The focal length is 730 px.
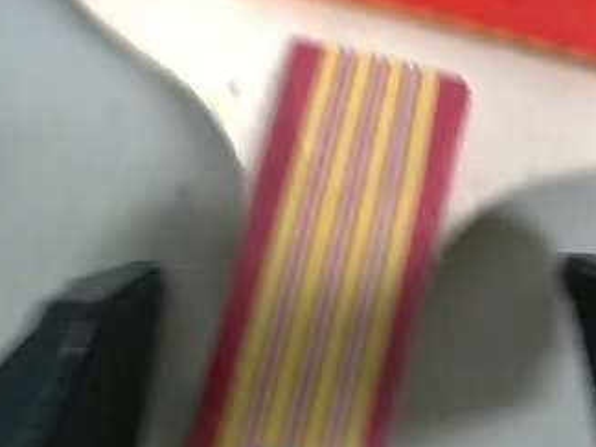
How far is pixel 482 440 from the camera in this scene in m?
0.11

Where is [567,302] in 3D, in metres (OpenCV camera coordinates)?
(0.041, 0.012, 0.112)

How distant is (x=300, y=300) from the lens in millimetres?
95

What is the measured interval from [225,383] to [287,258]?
0.70 inches

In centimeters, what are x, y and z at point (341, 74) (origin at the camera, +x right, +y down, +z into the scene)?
(0.6, -2.1, 10.0)

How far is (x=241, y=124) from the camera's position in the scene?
0.334ft

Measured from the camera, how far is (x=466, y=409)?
0.11 m

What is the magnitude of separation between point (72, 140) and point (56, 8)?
2.3 centimetres

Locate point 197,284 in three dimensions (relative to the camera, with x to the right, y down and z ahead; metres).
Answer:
(-0.016, 0.010, 0.115)

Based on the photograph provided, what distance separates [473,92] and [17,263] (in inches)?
2.97

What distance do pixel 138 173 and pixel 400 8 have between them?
0.159 feet

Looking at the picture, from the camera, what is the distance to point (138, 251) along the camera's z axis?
116 millimetres

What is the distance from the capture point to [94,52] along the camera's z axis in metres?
0.12

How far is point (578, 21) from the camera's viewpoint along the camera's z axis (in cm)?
10.5

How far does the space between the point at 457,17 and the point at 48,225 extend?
0.07 metres

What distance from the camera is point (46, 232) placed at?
0.12 metres

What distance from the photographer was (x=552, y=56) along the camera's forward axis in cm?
10.5

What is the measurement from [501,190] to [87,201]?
6.4cm
